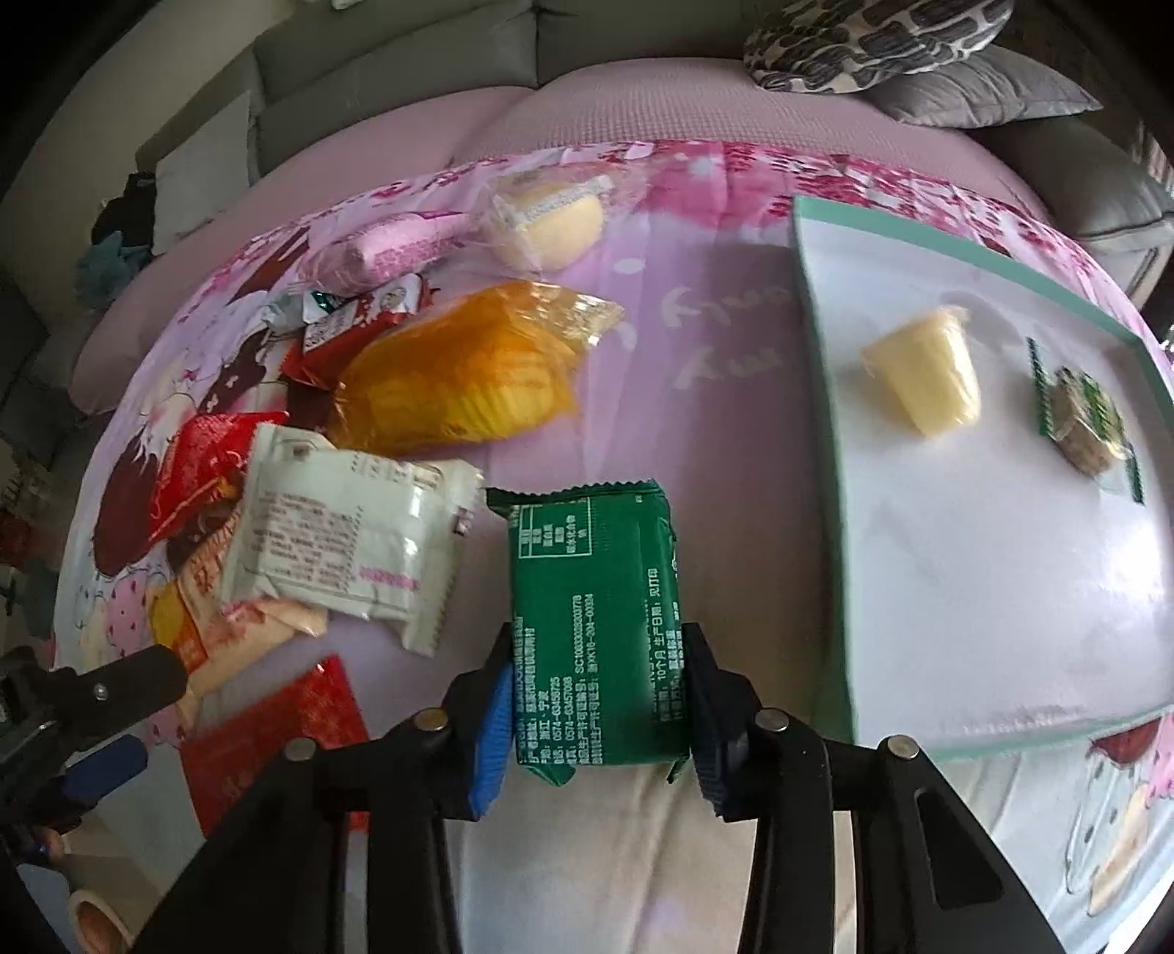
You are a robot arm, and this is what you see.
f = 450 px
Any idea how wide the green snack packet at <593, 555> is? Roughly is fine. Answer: The true width of the green snack packet at <593, 555> is 39 mm.
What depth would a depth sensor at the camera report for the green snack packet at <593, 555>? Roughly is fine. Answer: The green snack packet at <593, 555> lies at roughly 110 mm from the camera.
